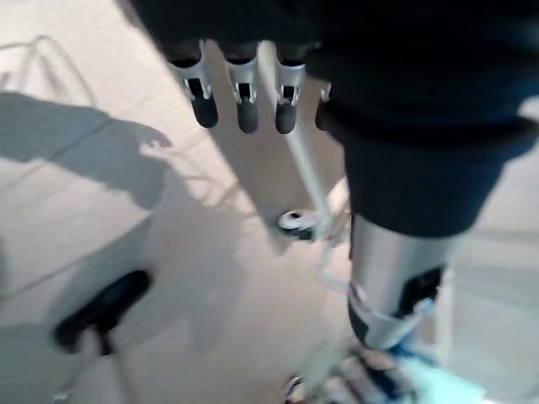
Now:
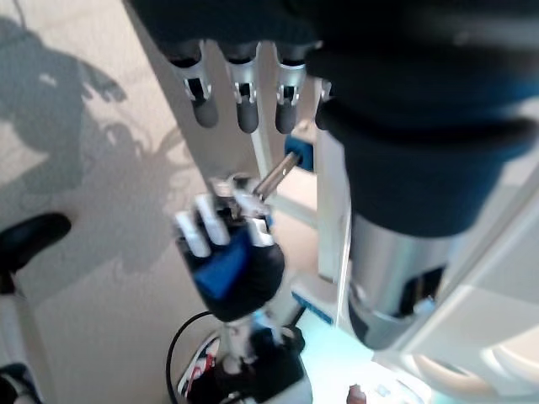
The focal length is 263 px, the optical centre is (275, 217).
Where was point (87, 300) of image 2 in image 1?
[171, 350]
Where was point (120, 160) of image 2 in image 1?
[188, 213]
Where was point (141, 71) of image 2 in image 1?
[198, 135]
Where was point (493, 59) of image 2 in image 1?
on the gripper
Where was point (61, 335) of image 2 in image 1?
[151, 387]
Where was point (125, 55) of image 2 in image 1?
[184, 120]
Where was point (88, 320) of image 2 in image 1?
[173, 370]
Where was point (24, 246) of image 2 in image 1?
[116, 304]
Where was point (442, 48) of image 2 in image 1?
on the gripper
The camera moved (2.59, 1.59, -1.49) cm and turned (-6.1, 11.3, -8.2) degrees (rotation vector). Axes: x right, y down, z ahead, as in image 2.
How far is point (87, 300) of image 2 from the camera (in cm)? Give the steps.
In image 1: (171, 350)
Lens distortion: small
Corrected for the turn = (171, 350) rotated by (6.1, -11.3, 8.2) degrees = (94, 308)
Parallax in y = 308 − 300 = 8 px, too small to triangulate
Depth ≈ 66.3 cm
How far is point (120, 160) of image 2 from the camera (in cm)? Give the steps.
In image 1: (188, 213)
Lens distortion: small
Corrected for the turn = (188, 213) rotated by (6.1, -11.3, 8.2) degrees = (128, 165)
Parallax in x = 128 − 120 = 8 px, too small to triangulate
Depth ≈ 59.4 cm
